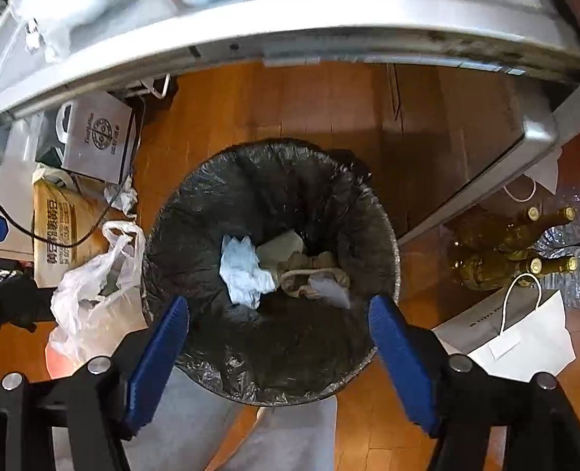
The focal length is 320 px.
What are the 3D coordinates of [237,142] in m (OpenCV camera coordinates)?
(-0.149, -0.265, 0.884)

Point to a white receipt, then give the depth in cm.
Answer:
(330,291), 47.6 cm

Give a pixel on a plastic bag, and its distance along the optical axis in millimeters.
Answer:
[96,288], 639 millimeters

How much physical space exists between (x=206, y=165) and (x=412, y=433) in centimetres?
83.2

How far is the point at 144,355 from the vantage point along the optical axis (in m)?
0.076

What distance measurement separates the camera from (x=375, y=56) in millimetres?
107

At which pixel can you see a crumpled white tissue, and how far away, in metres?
(246, 272), 0.469 metres

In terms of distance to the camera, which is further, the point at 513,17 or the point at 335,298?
the point at 335,298

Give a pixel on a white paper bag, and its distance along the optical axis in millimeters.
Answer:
[527,335], 456 millimeters

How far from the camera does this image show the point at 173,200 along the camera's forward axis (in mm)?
349

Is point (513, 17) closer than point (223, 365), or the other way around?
point (513, 17)

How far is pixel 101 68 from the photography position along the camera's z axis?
4.40 inches

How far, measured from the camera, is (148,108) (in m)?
0.947

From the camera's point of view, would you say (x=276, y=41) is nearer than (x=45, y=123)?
Yes

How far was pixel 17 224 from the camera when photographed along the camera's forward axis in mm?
547

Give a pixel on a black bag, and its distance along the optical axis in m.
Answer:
(202, 204), 0.381 m

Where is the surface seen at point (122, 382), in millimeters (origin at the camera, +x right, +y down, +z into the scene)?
(-41, 37, 66)

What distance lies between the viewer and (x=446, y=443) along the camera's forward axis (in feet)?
0.159

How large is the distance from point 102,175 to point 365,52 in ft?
2.841

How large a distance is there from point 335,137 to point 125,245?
591 millimetres

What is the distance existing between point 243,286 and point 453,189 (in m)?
0.326

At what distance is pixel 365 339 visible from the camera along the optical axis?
31.8 cm
